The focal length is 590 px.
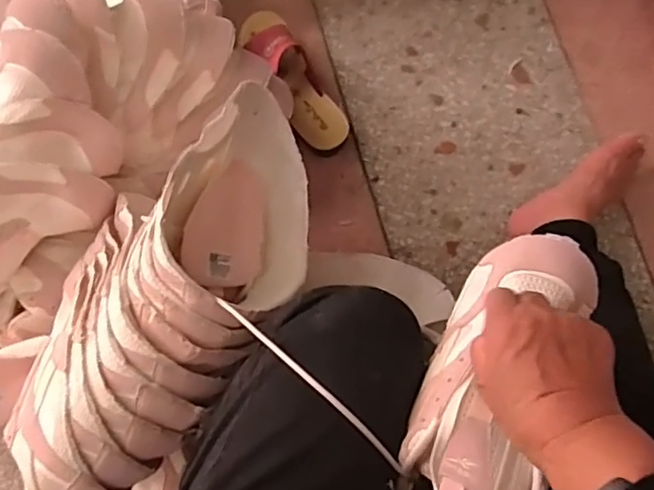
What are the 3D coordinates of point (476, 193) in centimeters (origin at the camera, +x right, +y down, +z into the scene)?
(20.5, -7.1, 81.4)

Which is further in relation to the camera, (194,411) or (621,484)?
(194,411)

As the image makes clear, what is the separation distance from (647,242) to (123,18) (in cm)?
72.3

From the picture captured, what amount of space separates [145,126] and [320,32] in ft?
1.137

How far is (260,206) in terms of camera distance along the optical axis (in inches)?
22.97

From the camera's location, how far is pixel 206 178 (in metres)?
0.539

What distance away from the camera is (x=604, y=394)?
329 millimetres

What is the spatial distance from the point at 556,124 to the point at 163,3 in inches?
21.44

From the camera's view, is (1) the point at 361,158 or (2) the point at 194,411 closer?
(2) the point at 194,411

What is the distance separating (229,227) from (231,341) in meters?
0.116

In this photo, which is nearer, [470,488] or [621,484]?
[621,484]

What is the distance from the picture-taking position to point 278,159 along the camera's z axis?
59.0cm

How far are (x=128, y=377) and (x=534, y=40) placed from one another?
0.731 m

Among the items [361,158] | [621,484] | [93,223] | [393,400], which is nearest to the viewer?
[621,484]

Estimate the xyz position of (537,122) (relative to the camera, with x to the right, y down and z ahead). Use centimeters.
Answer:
(29.2, -17.1, 82.8)

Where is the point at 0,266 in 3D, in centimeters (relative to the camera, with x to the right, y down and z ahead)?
(-33.4, 2.2, 59.1)

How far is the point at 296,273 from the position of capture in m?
0.583

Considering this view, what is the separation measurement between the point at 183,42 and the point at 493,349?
0.450 m

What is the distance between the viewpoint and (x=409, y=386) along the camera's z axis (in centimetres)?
44.6

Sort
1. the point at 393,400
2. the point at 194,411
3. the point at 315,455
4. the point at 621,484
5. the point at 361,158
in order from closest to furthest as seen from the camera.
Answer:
the point at 621,484 → the point at 315,455 → the point at 393,400 → the point at 194,411 → the point at 361,158

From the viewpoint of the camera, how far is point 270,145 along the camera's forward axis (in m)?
0.588

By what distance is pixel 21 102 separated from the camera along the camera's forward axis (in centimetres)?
54.2

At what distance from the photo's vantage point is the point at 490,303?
0.372 metres
